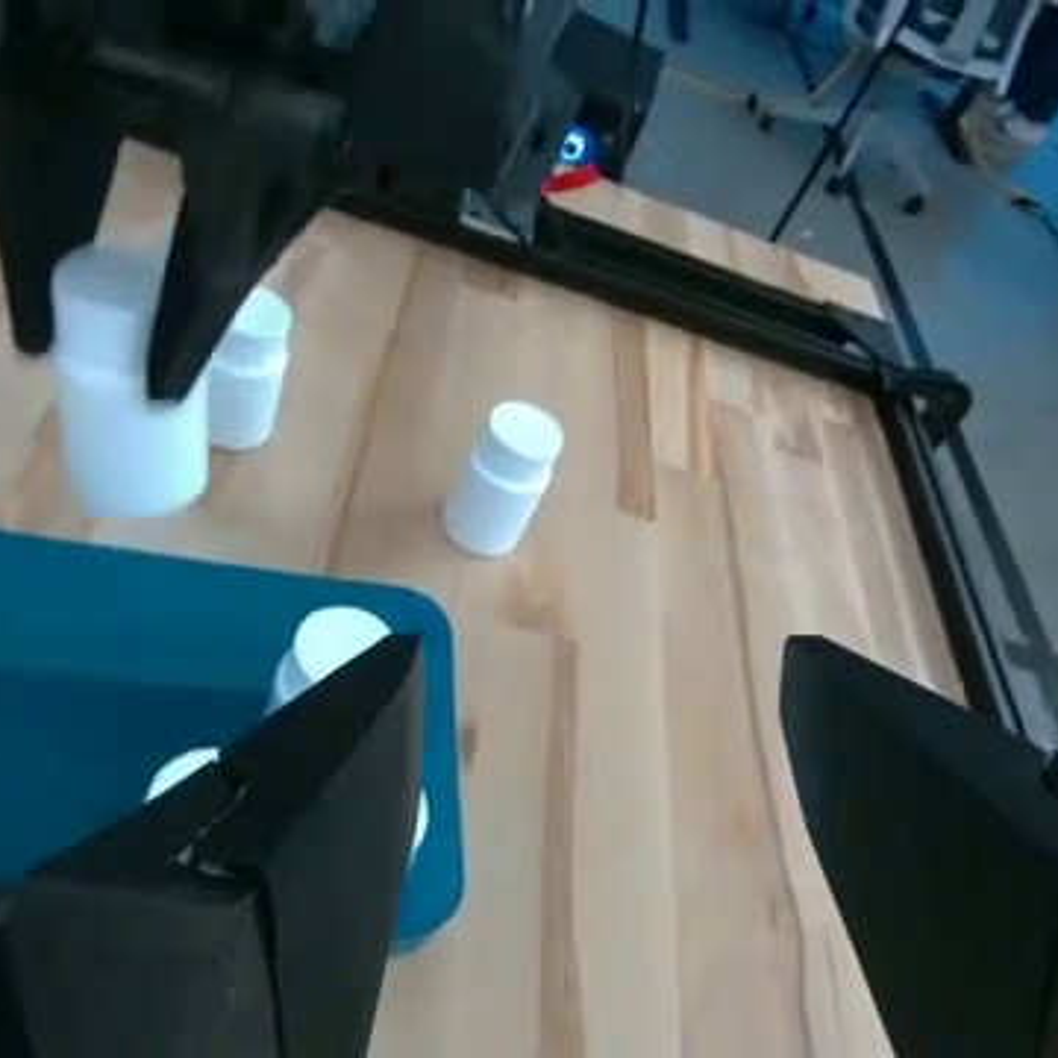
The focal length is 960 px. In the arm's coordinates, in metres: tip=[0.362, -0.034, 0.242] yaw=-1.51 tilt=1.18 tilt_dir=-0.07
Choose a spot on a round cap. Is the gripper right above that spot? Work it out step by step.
Round cap: pixel (518, 445)
Spot straight below the gripper: below the picture
Error right in the picture ≈ 0.037 m
Error up in the picture ≈ 0.265 m
Picture right, in the arm's axes = (cos(yaw), sin(yaw)) = (cos(-1.51), sin(-1.51)) = (0.061, -0.998)
Picture up, in the arm's axes = (-sin(yaw), cos(yaw)) = (0.998, 0.061)
Move = error right × picture right + error up × picture up = 0.037 × (0.061, -0.998) + 0.265 × (0.998, 0.061) = (0.267, -0.021) m
Target = tip + move = (0.362, -0.034) + (0.267, -0.021) = (0.629, -0.055) m
Length of the move = √(0.267² + (-0.021)²) = 0.268 m
Lined up (within 0.02 m)? 0.268 ≥ 0.02, so no
